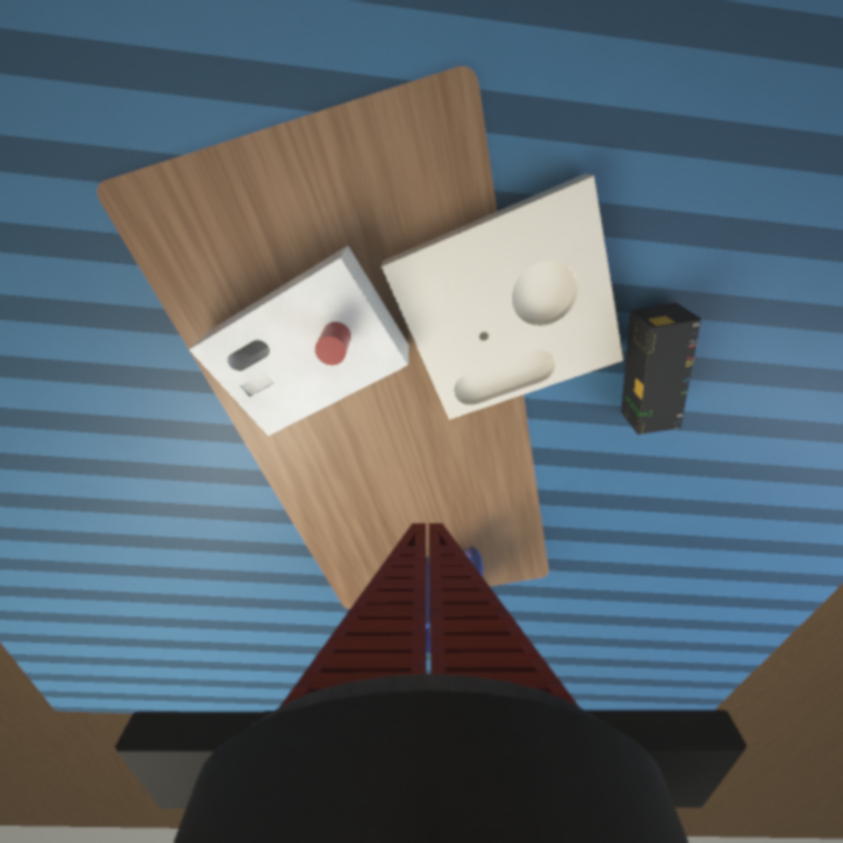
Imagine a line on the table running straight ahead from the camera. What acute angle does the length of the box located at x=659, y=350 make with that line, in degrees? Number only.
10

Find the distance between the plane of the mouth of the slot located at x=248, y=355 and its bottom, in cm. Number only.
3

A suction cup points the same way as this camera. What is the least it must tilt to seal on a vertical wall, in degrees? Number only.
56

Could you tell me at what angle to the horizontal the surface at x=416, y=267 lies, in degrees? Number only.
0

